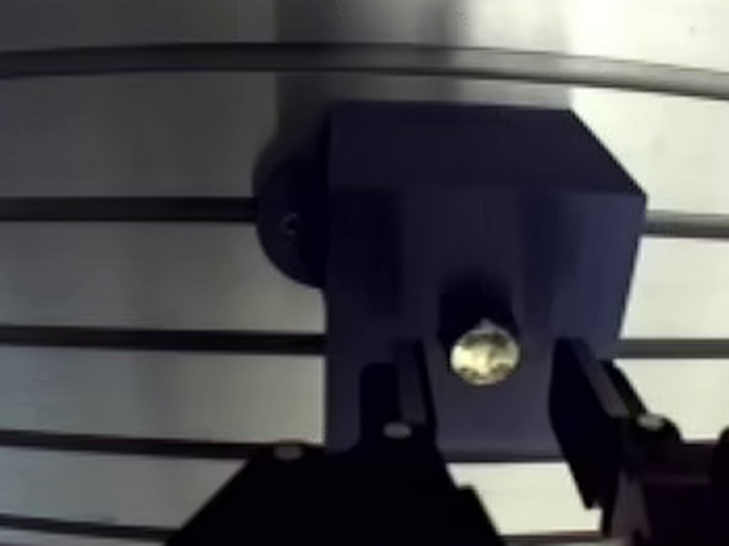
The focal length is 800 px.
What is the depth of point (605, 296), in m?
0.185
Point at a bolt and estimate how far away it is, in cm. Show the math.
Pixel: (484, 357)
Edges: (461, 378), (509, 331)
Size in pixels = √((509 - 461)² + (378 - 331)²) = 67 px
True size ≈ 1.6 cm
Distance = focal length × true size / size in pixels = 800 × 1.6 / 67 = 19.1 cm
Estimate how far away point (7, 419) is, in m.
0.295
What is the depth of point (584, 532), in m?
0.331
